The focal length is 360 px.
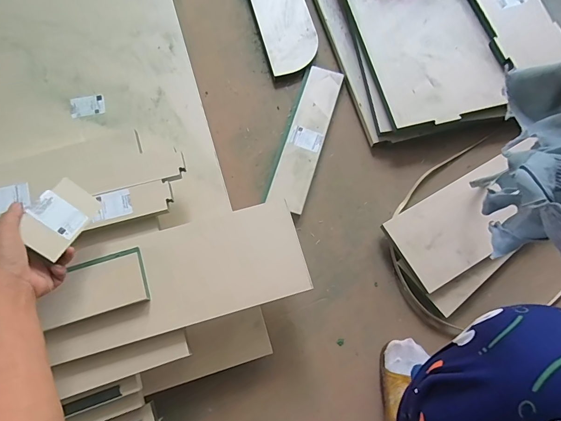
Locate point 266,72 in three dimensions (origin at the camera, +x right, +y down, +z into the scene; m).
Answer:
(-0.026, -0.267, 0.701)

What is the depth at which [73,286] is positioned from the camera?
18.09 inches

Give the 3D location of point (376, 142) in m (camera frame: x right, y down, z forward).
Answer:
(0.177, -0.125, 0.663)

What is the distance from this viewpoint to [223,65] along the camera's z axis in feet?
2.308

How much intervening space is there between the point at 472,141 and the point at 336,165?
0.814ft

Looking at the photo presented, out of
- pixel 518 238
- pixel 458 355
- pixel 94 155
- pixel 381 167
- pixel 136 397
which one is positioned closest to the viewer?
pixel 458 355

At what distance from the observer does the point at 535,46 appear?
2.016 feet

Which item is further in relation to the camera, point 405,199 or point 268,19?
point 268,19

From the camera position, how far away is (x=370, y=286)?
0.606 metres

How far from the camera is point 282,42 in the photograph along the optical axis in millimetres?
705

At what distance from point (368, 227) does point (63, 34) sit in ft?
2.136

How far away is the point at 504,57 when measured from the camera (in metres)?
0.649

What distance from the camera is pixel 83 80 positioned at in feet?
2.111

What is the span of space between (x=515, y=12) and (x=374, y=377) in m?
0.680

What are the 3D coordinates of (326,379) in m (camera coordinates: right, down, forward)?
(0.072, 0.266, 0.570)

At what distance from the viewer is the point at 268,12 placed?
717mm

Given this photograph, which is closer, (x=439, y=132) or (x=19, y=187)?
(x=19, y=187)

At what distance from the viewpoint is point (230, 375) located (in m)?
0.566

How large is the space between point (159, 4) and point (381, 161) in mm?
515

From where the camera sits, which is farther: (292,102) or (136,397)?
(292,102)

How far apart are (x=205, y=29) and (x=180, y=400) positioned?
2.200 feet

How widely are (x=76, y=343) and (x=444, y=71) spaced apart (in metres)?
0.720

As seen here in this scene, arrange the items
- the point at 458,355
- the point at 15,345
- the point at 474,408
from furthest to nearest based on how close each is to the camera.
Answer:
the point at 15,345 → the point at 458,355 → the point at 474,408
